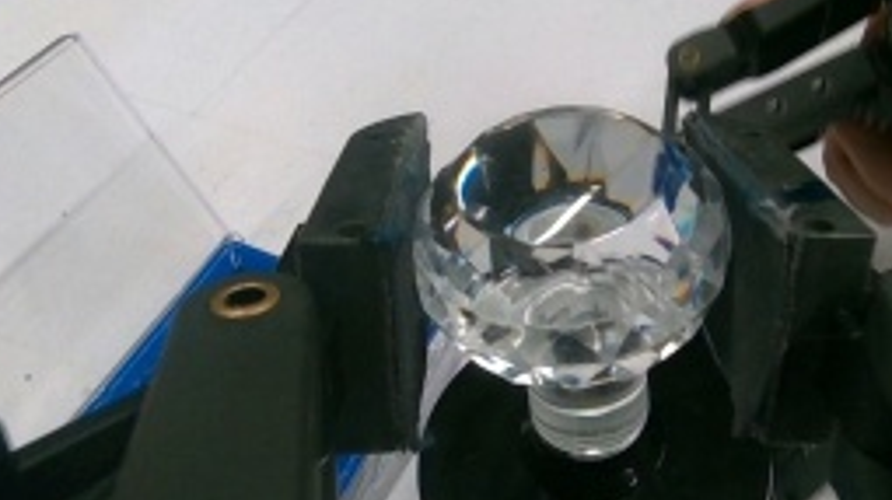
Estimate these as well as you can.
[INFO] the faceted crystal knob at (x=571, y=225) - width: 4 centimetres.
